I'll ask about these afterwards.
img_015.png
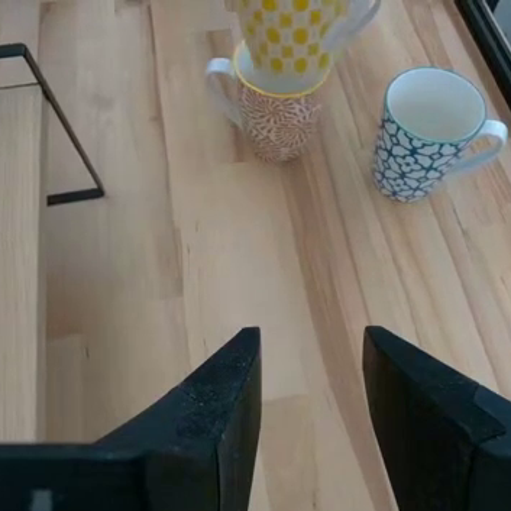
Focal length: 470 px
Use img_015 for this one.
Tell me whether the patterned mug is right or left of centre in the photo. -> right
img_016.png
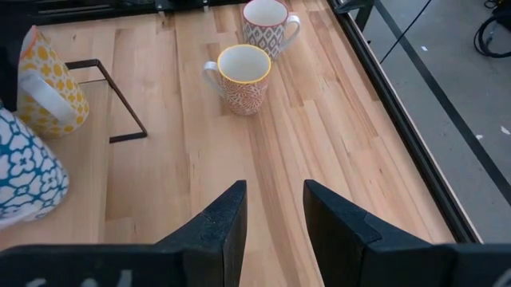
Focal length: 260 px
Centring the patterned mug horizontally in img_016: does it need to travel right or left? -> right
